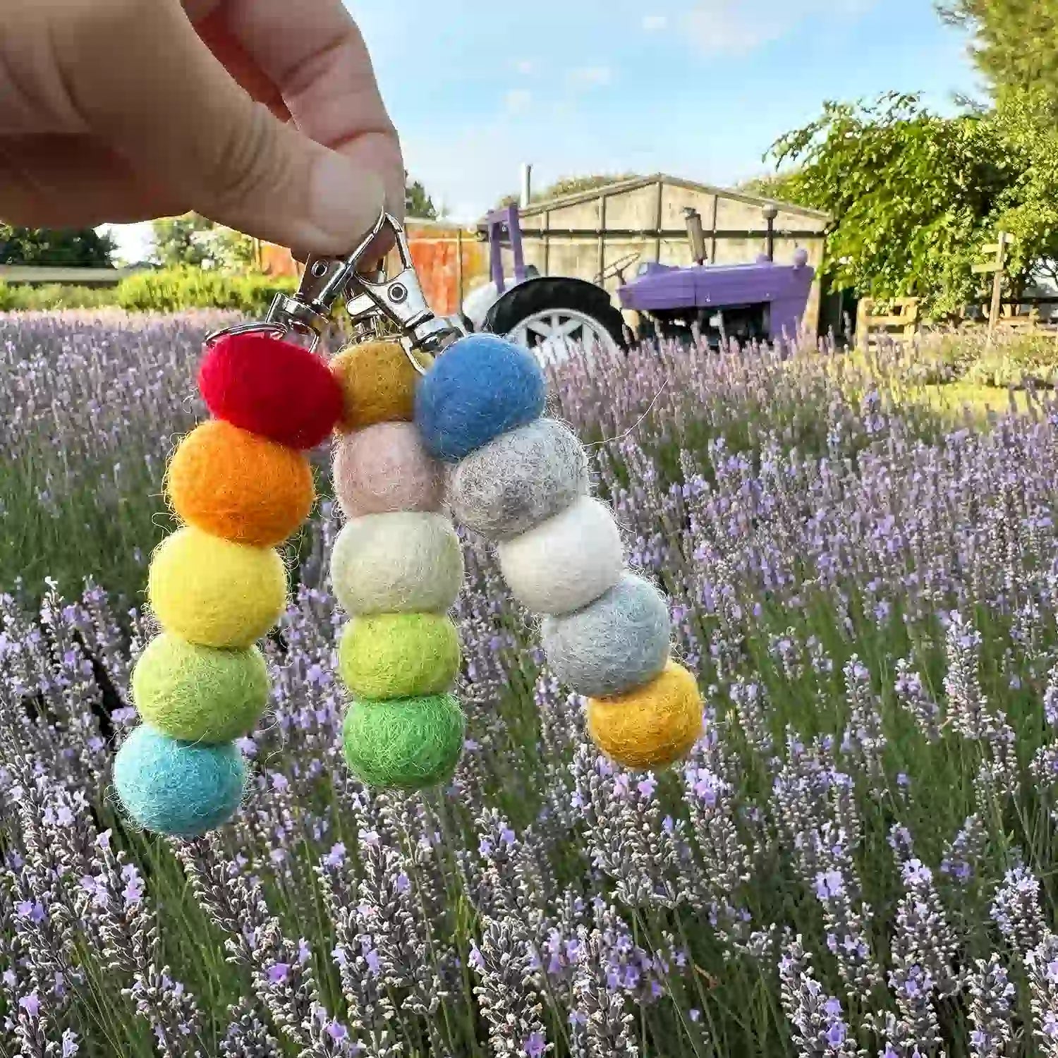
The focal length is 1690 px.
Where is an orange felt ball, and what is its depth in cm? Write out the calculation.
Location: (239, 484)
Edges: (171, 461), (310, 509)
Apparent span = sqrt((310 - 171)^2 + (509 - 461)^2) = 147 px
Actual span ≈ 2.4 cm
Depth = focal length * actual span / apparent span = 1690 * 2.4 / 147 = 27.6 cm
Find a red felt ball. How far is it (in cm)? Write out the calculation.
Location: (271, 388)
Edges: (202, 359), (338, 418)
Apparent span = sqrt((338 - 202)^2 + (418 - 359)^2) = 148 px
Actual span ≈ 2.4 cm
Depth = focal length * actual span / apparent span = 1690 * 2.4 / 148 = 27.4 cm
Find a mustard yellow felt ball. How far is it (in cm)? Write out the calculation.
Location: (216, 588)
Edges: (148, 575), (286, 603)
Apparent span = sqrt((286 - 148)^2 + (603 - 575)^2) = 141 px
Actual span ≈ 2.3 cm
Depth = focal length * actual span / apparent span = 1690 * 2.3 / 141 = 27.6 cm
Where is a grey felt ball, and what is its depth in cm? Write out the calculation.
Location: (518, 479)
Edges: (453, 513), (582, 448)
Apparent span = sqrt((582 - 453)^2 + (513 - 448)^2) = 144 px
Actual span ≈ 2.4 cm
Depth = focal length * actual span / apparent span = 1690 * 2.4 / 144 = 28.2 cm
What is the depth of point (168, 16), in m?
0.26
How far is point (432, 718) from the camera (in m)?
0.28
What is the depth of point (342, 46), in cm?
32.3
